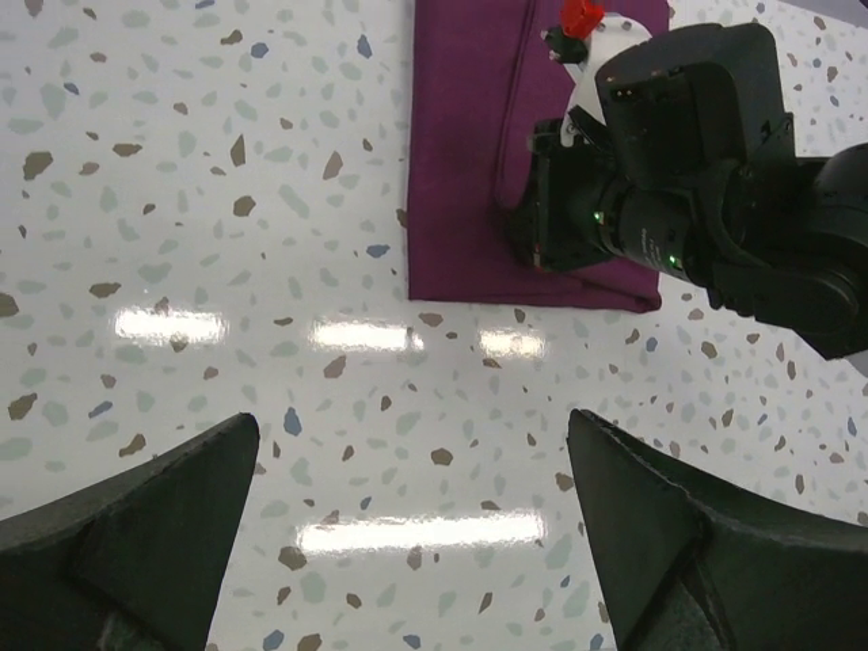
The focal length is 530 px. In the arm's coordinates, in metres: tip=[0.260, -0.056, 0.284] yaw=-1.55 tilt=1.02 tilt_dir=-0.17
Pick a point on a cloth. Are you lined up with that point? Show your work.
Cloth: pixel (486, 80)
Going straight down, the gripper lands at: (319, 410)
Error right in the picture ≈ 0.129 m
Error up in the picture ≈ 0.288 m
Picture right, in the arm's axes = (cos(yaw), sin(yaw)) = (cos(-1.55), sin(-1.55)) = (0.021, -1.000)
Picture up, in the arm's axes = (-sin(yaw), cos(yaw)) = (1.000, 0.021)
Move = error right × picture right + error up × picture up = 0.129 × (0.021, -1.000) + 0.288 × (1.000, 0.021) = (0.291, -0.123) m
Target = tip + move = (0.260, -0.056) + (0.291, -0.123) = (0.551, -0.179) m
Distance to move = √(0.291² + (-0.123)²) = 0.316 m
Lined up (within 0.02 m)? 0.316 ≥ 0.02, so no
